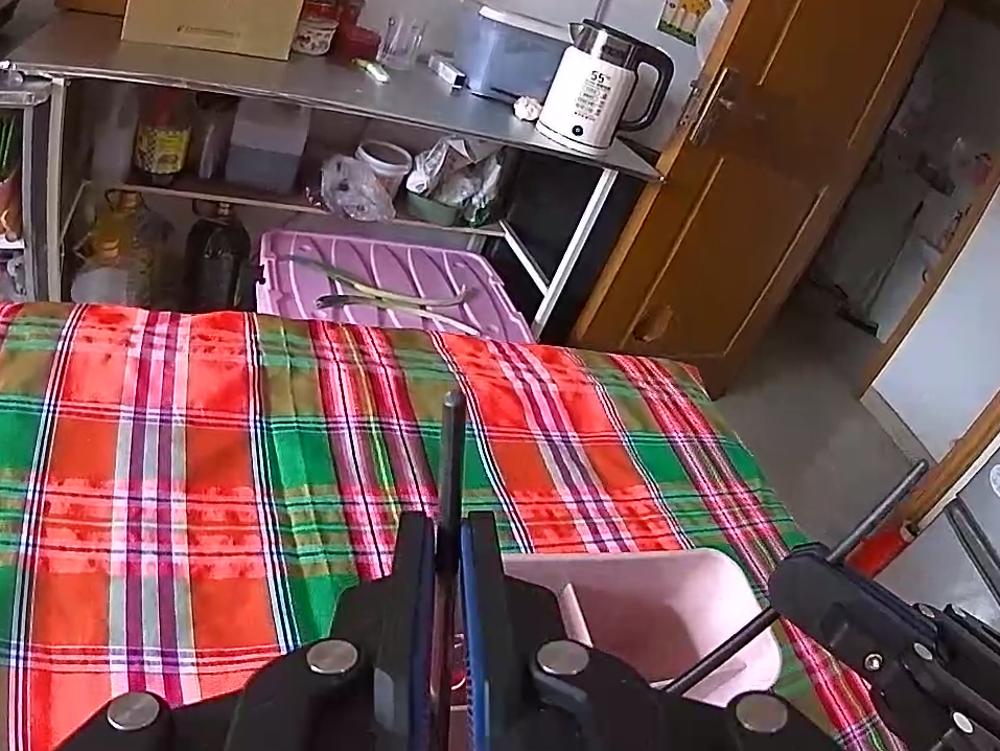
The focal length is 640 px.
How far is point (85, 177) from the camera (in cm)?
112.1
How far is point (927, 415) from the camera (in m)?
2.271
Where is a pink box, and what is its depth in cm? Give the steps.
Location: (420, 271)
Opposite edges: (261, 270), (508, 297)
Span in the image = sqrt((508 - 261)**2 + (297 - 270)**2) = 248 px
Physical span ~ 53.6 cm
Depth = focal length * physical span / span in the image = 640 * 53.6 / 248 = 138.3 cm
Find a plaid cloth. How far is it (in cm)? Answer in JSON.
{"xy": [20, 517], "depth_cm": 28.4}
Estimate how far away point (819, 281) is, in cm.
324.8
